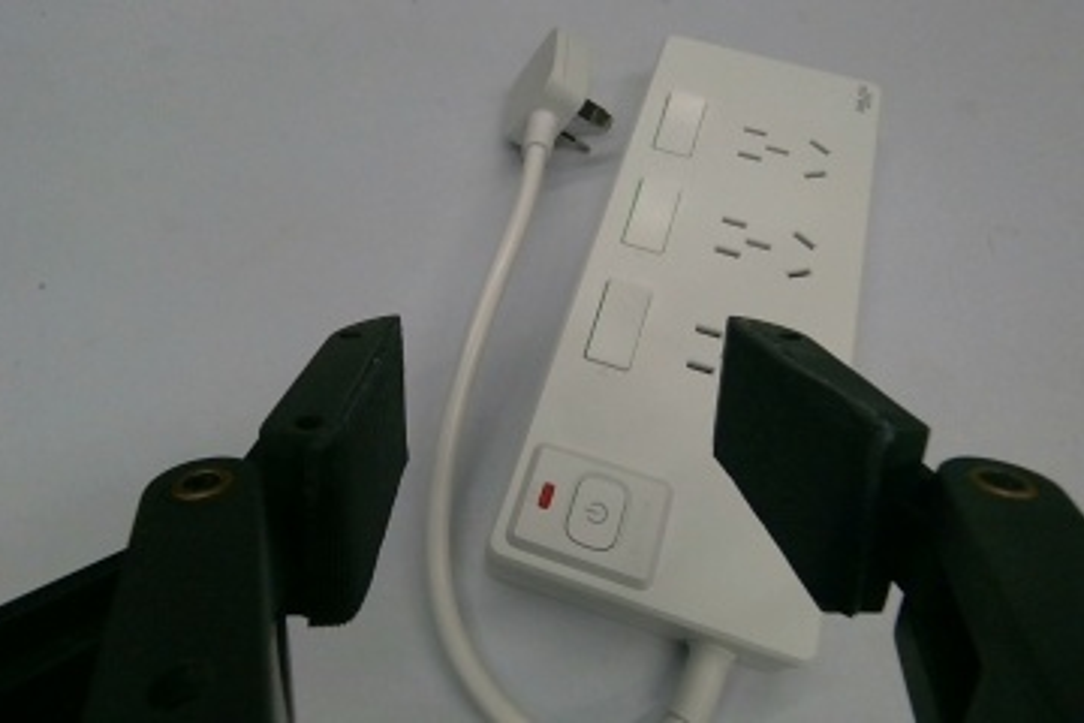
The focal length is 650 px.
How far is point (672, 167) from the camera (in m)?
0.228
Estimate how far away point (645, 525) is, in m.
0.169
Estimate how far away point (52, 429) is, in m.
0.206
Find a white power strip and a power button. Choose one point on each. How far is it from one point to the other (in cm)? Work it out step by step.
White power strip: pixel (730, 236), depth: about 21.4 cm
Power button: pixel (597, 507), depth: about 17.0 cm
Gap in the image plane: about 9.3 cm
Depth gap = 21.4 - 17.0 = 4.4 cm
Total distance = sqrt(gap in the image plane^2 + depth gap^2) = sqrt(9.3^2 + 4.4^2) = 10.3 cm
